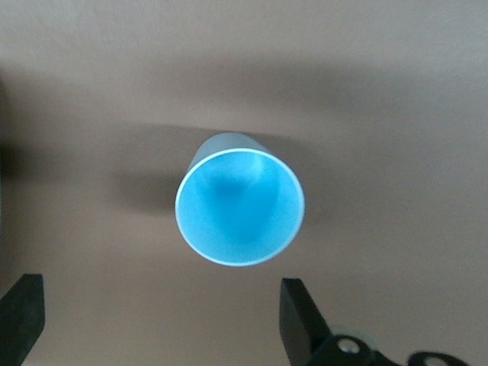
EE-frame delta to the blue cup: Right by 53 mm, up by 8 mm and forward by 160 mm
